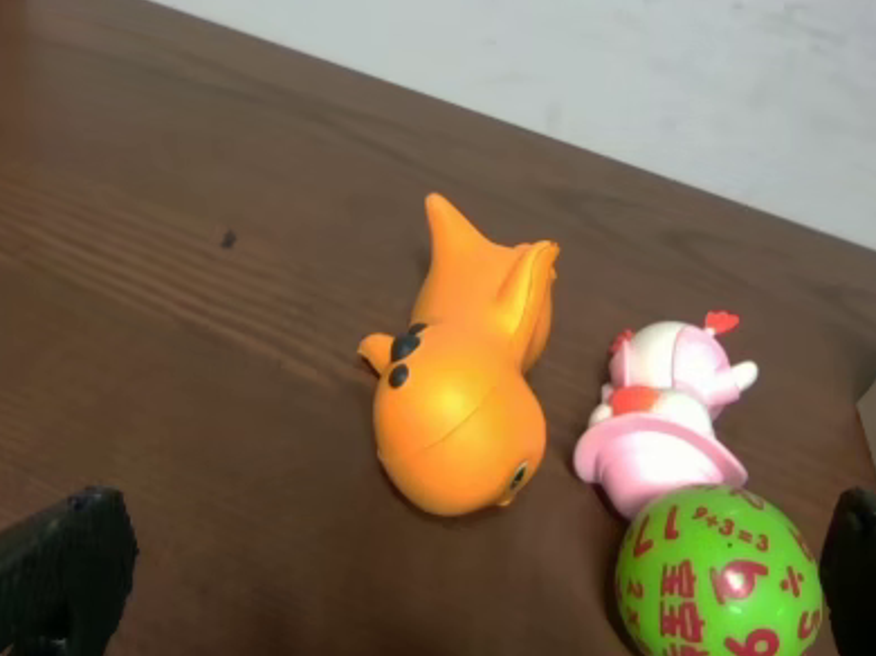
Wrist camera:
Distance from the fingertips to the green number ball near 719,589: 16.0 cm.
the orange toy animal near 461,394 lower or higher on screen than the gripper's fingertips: Higher.
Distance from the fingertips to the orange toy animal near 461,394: 16.1 cm.
